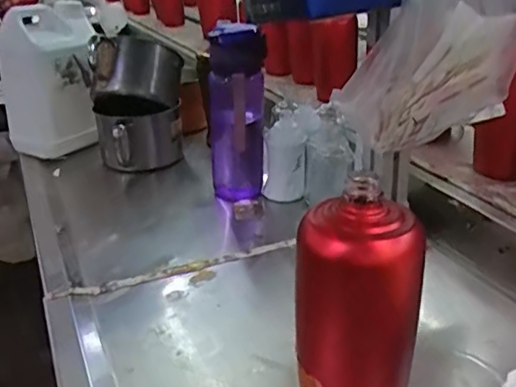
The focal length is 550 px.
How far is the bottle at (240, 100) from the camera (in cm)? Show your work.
Edge pixels: (236, 22), (236, 201)
True size ≈ 23.7 cm
Size in the image = 201 − 22 = 179 px
Distance from the camera = focal length × true size / size in the image = 550 × 23.7 / 179 = 72.8 cm
